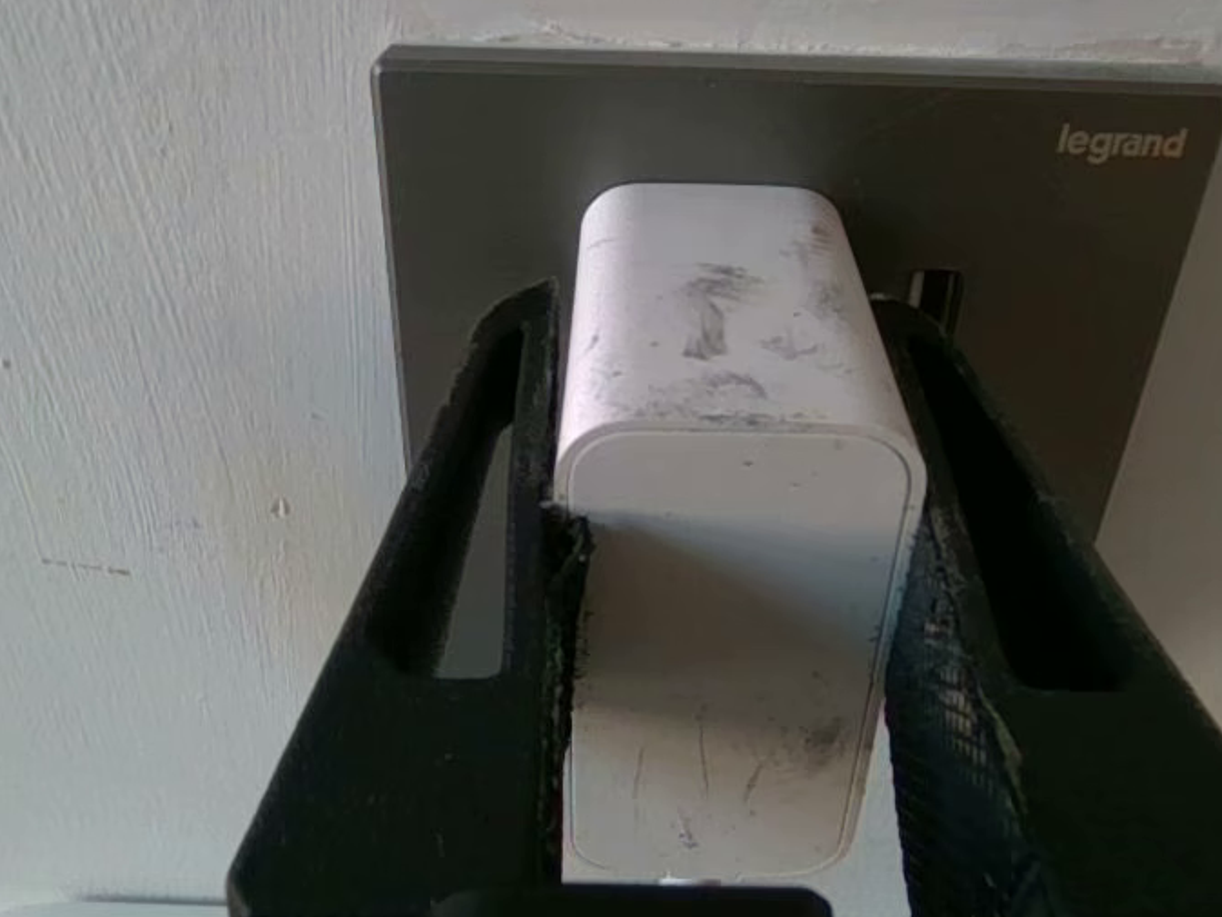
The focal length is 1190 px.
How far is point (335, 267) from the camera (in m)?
0.143
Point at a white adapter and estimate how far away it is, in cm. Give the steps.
Position in the image: (738, 451)
Opposite edges: (593, 529), (912, 536)
Size in pixels = sqrt((912 - 593)^2 + (536 - 529)^2) = 319 px
Actual size: about 2.6 cm
Depth = focal length * actual size / size in pixels = 1190 * 2.6 / 319 = 9.7 cm
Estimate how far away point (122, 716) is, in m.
0.184
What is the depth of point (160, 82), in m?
0.133
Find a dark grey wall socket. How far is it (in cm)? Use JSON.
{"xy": [1012, 178], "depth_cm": 12.5}
